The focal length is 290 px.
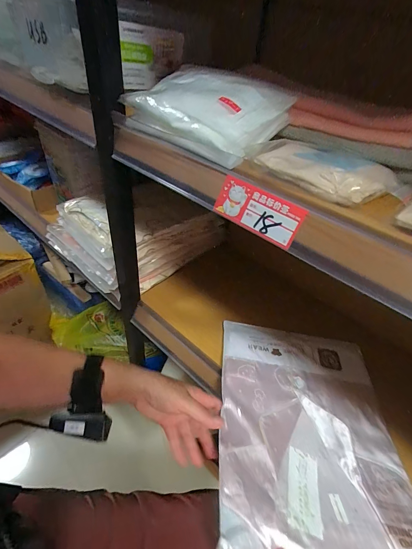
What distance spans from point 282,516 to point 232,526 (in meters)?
0.059

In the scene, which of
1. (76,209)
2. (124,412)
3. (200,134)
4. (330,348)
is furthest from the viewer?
(124,412)

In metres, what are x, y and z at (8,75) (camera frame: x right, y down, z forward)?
(-0.335, -0.338, 0.486)

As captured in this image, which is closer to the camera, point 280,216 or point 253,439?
point 280,216

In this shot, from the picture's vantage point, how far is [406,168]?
27.9cm

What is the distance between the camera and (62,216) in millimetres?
647

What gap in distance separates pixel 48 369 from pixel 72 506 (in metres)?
0.197

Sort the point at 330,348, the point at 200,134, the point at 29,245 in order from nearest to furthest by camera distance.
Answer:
1. the point at 200,134
2. the point at 330,348
3. the point at 29,245

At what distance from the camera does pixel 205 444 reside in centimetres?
40.3

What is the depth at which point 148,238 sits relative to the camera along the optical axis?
0.572 metres

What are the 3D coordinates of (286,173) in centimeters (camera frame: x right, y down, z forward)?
(7.3, -9.2, 25.9)

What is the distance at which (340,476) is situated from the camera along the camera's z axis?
37.6 cm

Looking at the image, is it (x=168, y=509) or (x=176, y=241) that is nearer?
(x=168, y=509)

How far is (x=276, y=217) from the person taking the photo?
0.853 feet

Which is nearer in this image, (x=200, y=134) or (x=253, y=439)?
(x=200, y=134)

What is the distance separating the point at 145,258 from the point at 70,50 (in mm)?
345

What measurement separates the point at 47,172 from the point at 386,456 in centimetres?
97.2

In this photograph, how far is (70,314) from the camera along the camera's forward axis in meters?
0.952

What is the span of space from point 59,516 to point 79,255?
1.479 ft

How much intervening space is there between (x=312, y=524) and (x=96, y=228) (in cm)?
56.6

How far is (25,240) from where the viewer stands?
3.421 feet

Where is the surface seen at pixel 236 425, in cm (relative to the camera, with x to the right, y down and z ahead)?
(4.3, 21.4, 40.7)

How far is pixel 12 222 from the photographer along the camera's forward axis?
1.017 metres
